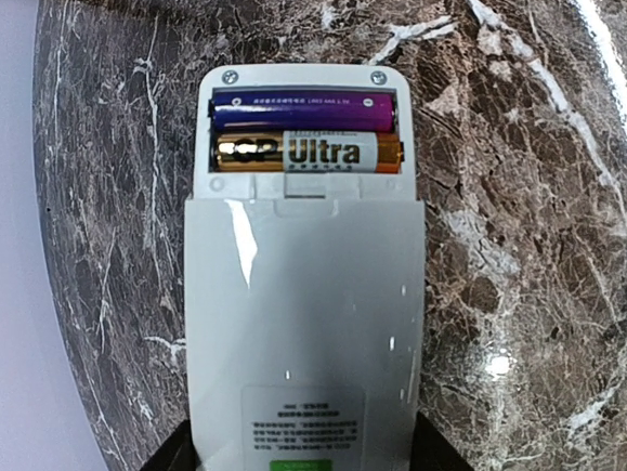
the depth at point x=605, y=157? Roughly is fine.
Close to 11 cm.
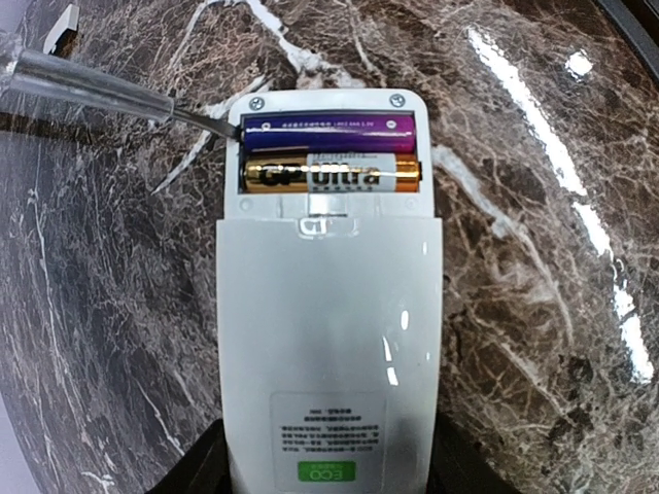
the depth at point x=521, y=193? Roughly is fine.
Close to 8 cm.
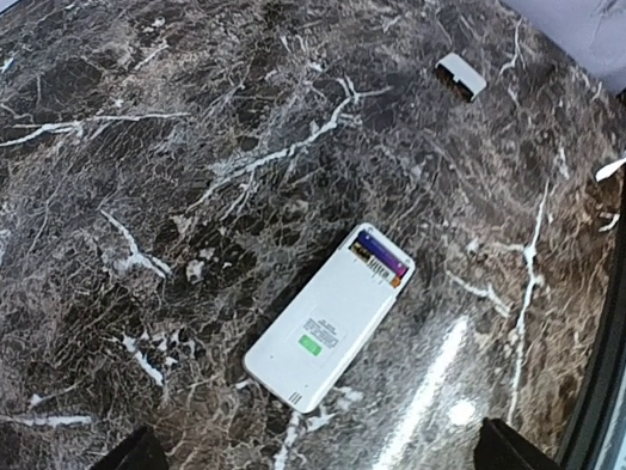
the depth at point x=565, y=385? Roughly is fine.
Close to 30 cm.
